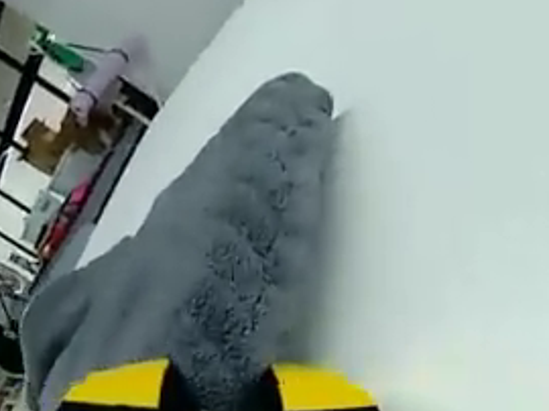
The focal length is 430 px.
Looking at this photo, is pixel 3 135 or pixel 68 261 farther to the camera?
pixel 3 135

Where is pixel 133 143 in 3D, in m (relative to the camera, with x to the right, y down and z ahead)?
(-0.924, -0.399, 2.674)

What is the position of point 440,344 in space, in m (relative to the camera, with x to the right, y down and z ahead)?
(0.044, 0.037, 0.103)

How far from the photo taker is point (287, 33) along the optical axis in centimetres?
40.8

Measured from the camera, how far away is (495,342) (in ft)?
0.293

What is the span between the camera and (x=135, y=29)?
8.339ft

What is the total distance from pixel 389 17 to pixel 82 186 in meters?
2.606

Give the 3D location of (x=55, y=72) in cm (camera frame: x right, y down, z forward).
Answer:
(-205.7, -123.8, 351.9)

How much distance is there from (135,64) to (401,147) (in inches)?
113.12

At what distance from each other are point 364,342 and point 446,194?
0.172ft

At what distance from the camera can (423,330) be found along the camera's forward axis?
0.360ft

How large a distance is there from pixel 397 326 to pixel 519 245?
0.138ft

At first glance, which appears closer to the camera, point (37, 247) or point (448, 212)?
point (448, 212)

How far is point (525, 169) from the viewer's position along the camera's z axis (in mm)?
106

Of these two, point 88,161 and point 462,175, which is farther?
point 88,161

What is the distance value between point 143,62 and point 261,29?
95.05 inches

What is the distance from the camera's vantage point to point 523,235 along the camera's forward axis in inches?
3.84

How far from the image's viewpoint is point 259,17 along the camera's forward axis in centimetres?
62.6

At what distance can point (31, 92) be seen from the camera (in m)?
3.667

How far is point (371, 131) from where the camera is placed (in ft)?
0.612

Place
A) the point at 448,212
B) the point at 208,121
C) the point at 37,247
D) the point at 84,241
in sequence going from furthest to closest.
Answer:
the point at 37,247 > the point at 84,241 > the point at 208,121 > the point at 448,212

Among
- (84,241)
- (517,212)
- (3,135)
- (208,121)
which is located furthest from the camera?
(3,135)

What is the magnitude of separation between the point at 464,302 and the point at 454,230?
2.4 centimetres
